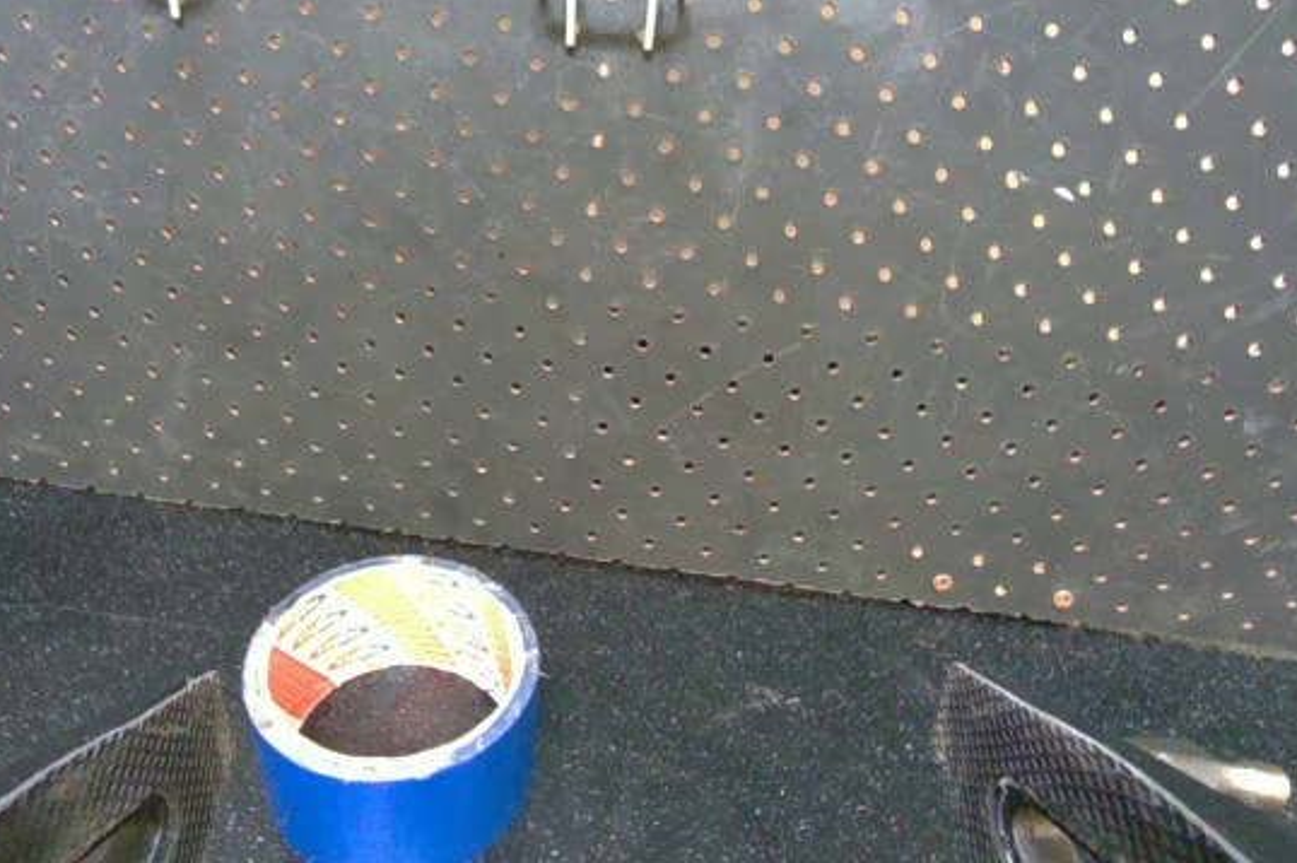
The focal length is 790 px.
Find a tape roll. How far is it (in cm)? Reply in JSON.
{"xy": [391, 656], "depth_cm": 30.5}
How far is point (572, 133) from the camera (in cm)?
29.7
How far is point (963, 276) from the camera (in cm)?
29.5
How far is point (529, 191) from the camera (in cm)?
30.7
